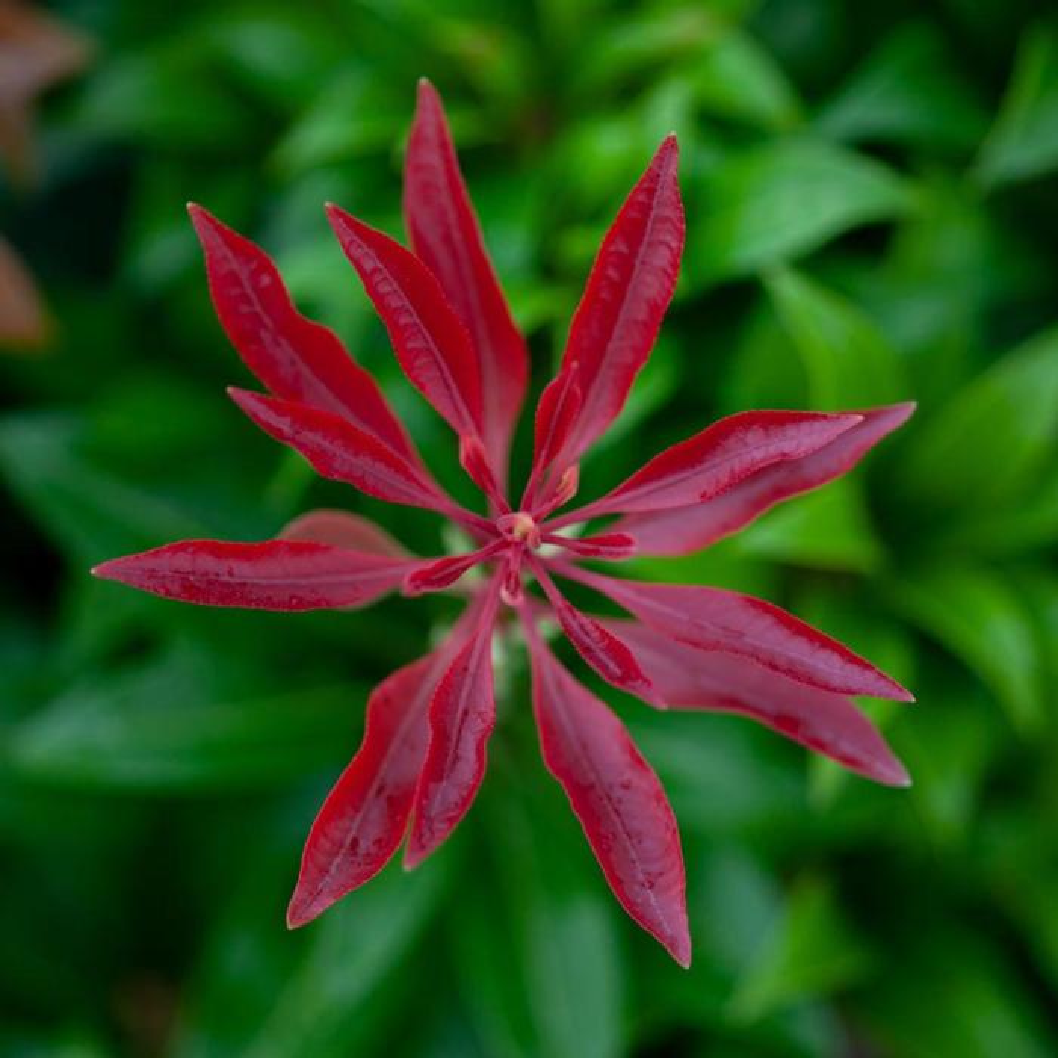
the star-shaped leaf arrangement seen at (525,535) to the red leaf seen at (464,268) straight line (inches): 1.9
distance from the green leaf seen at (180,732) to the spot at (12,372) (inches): 4.5
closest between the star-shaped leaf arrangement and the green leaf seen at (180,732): star-shaped leaf arrangement
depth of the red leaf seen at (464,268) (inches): 11.8
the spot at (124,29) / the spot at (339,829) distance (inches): 10.3
